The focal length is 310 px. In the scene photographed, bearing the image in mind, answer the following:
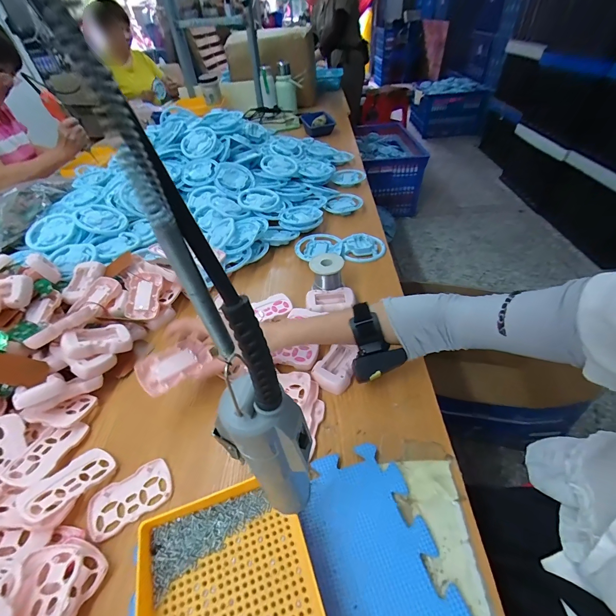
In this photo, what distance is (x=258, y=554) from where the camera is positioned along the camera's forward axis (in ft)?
0.963

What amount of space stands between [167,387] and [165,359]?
0.040 meters

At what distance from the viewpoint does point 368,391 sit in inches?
16.96

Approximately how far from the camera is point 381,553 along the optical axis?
296mm

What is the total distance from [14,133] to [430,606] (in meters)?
1.701

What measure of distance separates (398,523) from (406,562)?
3.1cm

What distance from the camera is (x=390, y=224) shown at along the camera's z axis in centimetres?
212.0

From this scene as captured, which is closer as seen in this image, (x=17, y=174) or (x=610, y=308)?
(x=610, y=308)

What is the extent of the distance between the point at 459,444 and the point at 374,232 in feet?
2.628

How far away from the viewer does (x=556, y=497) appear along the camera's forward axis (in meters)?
0.341

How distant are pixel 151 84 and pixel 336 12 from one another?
4.154 feet

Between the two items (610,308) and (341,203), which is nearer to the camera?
(610,308)

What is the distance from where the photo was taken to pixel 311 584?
0.276 m

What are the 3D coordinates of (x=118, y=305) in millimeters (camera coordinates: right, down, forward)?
(-328, -5, 532)

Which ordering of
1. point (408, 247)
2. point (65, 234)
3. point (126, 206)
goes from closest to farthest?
1. point (65, 234)
2. point (126, 206)
3. point (408, 247)

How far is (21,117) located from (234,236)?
4.267ft

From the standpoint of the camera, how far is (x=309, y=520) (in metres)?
0.315

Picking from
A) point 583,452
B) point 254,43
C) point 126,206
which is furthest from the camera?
point 254,43

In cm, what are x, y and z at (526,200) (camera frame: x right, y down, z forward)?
(158.4, -78.4, 223.0)

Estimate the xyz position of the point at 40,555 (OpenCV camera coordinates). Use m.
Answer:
(-0.255, 0.237, 0.293)

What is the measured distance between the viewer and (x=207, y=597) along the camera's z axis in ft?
0.900

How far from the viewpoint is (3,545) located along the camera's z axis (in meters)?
0.313

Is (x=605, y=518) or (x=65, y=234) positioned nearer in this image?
(x=605, y=518)
